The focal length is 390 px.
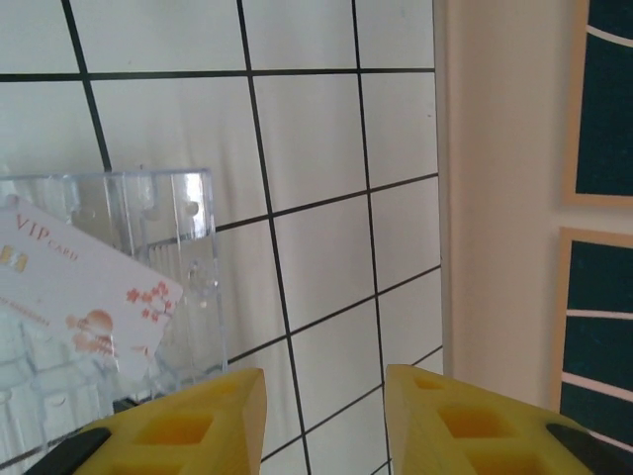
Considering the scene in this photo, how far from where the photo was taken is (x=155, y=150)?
23.7 cm

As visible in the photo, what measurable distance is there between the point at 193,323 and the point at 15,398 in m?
0.103

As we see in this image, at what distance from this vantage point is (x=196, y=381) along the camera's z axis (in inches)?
10.87

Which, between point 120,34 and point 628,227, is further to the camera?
point 628,227

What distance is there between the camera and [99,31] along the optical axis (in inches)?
8.27

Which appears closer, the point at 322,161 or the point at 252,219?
the point at 252,219

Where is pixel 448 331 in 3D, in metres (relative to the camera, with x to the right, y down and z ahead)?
(0.157, 0.106, 0.463)

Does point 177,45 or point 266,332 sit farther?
point 266,332

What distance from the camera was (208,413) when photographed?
2.73 inches

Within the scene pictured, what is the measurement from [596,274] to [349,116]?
26.0 cm

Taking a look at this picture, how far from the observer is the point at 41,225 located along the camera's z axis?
168 millimetres

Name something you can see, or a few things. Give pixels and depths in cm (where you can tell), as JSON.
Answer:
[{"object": "clear tray", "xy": [188, 228]}, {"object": "pale whitish-pink credit card", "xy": [79, 297], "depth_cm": 17.2}]

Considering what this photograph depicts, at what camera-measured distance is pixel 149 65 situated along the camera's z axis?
0.227 metres

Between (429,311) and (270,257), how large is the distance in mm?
215

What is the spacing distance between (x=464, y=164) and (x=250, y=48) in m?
0.260

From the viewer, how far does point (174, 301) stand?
0.168 metres

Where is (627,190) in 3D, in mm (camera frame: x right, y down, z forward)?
(251, -41, 312)

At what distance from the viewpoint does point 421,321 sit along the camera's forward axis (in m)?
0.422
